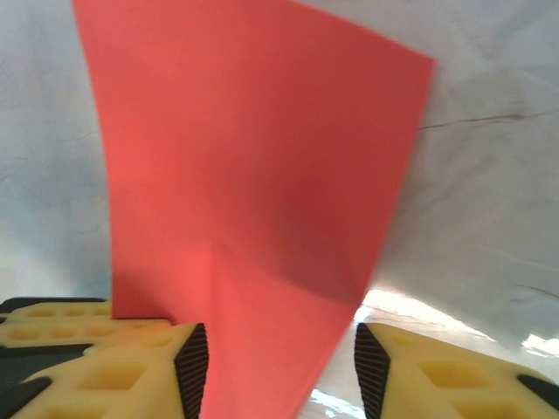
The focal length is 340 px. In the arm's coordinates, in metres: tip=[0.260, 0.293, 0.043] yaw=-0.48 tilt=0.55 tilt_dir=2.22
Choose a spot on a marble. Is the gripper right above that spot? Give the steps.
Marble: pixel (466, 274)
Going straight down, the gripper lands at: (324, 292)
Offset right in the picture ≈ 0.042 m
Offset up in the picture ≈ 0.015 m
Picture right, in the arm's axes = (cos(yaw), sin(yaw)) = (cos(-0.48), sin(-0.48)) = (0.887, -0.462)
Picture up, in the arm's axes = (-sin(yaw), cos(yaw)) = (0.462, 0.887)
Move = offset right × picture right + offset up × picture up = 0.042 × (0.887, -0.462) + 0.015 × (0.462, 0.887) = (0.044, -0.006) m
Target = tip + move = (0.260, 0.293) + (0.044, -0.006) = (0.304, 0.287) m
Distance to move = √(0.044² + (-0.006)²) = 0.044 m
Lined up (within 0.02 m)? 0.044 ≥ 0.02, so no
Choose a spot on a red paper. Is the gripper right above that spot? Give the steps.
Red paper: pixel (258, 120)
Going straight down, the gripper lands at: (324, 292)
Offset right in the picture ≈ -0.025 m
Offset up in the picture ≈ 0.058 m
Picture right, in the arm's axes = (cos(yaw), sin(yaw)) = (cos(-0.48), sin(-0.48)) = (0.887, -0.462)
Picture up, in the arm's axes = (-sin(yaw), cos(yaw)) = (0.462, 0.887)
Move = offset right × picture right + offset up × picture up = -0.025 × (0.887, -0.462) + 0.058 × (0.462, 0.887) = (0.005, 0.063) m
Target = tip + move = (0.260, 0.293) + (0.005, 0.063) = (0.265, 0.356) m
Distance to move = √(0.005² + 0.063²) = 0.063 m
Lined up (within 0.02 m)? 0.063 ≥ 0.02, so no
